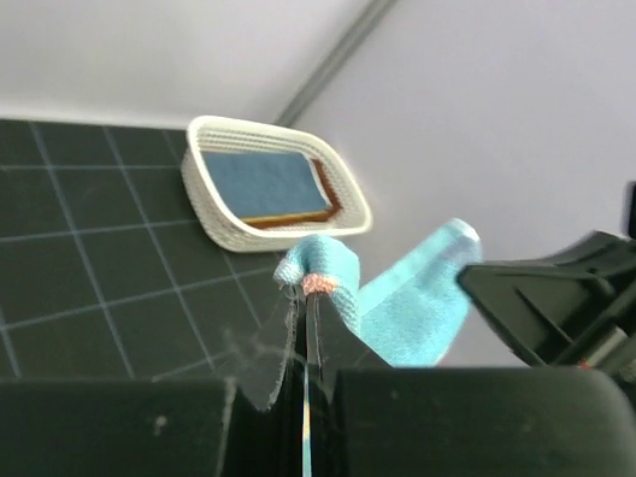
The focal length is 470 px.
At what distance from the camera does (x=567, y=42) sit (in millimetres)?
686

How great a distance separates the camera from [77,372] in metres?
0.511

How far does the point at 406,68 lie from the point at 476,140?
18.7cm

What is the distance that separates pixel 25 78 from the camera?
24.68 inches

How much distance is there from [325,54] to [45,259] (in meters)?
0.630

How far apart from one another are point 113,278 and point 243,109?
46.7cm

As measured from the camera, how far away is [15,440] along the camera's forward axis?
0.031 m

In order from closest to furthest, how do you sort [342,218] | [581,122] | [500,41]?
[581,122] → [500,41] → [342,218]

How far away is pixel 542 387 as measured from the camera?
3.4 cm

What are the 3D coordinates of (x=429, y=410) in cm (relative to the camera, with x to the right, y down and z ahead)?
(0.8, 1.2, 3.3)

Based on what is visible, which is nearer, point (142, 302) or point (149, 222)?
point (142, 302)

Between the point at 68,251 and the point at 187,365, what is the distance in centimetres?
20.6

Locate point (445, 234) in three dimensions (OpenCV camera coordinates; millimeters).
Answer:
(79, -3, 293)

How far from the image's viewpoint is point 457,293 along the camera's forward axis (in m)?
0.281

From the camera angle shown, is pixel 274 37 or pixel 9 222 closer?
pixel 9 222

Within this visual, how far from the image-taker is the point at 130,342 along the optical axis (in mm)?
568

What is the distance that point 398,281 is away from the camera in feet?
0.903

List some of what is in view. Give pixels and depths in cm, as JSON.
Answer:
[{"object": "white basket", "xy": [218, 223], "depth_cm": 70.6}]
